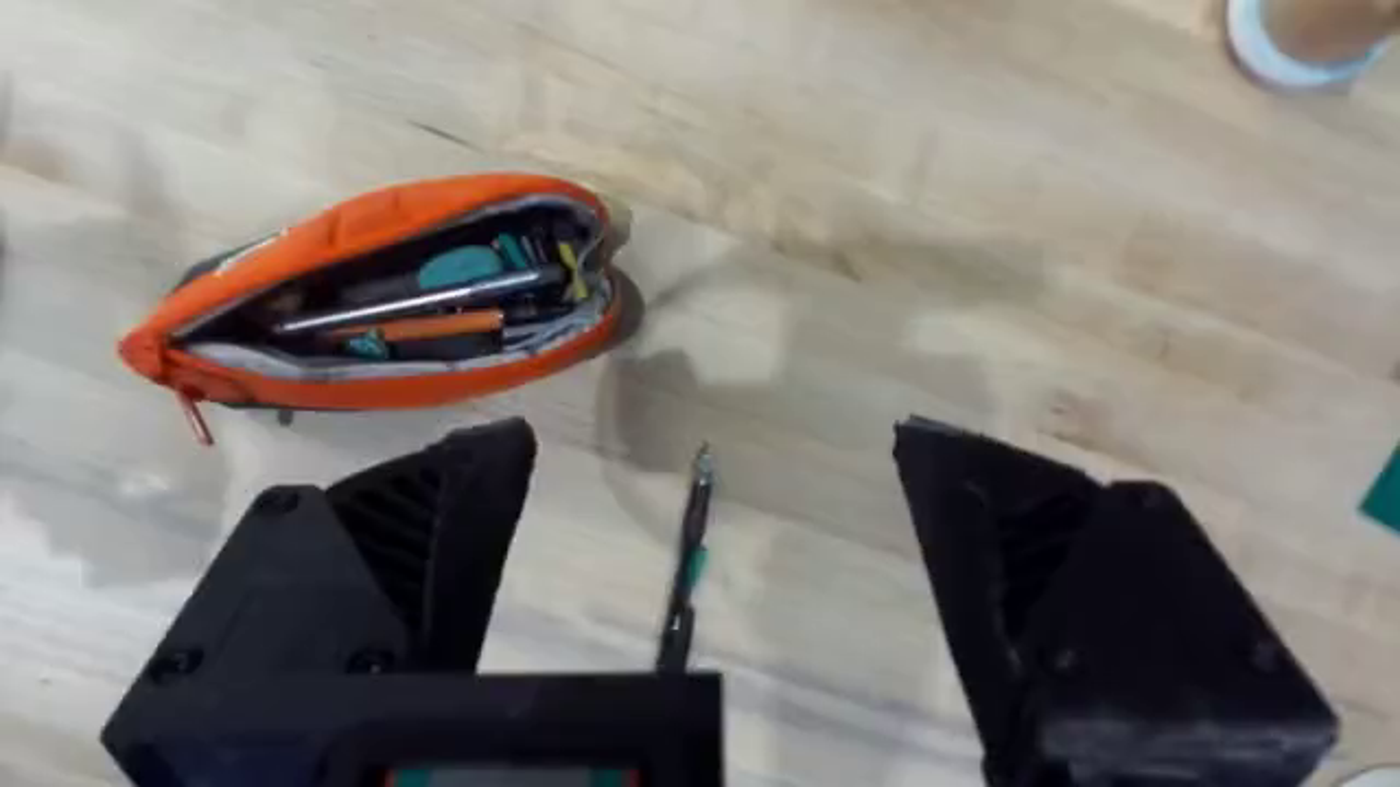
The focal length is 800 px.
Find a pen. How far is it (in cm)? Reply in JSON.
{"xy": [687, 556], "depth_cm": 43.8}
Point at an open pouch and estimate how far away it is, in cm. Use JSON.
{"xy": [386, 294], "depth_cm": 39.3}
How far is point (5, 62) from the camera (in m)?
0.409
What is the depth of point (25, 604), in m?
0.437
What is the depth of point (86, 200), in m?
0.417
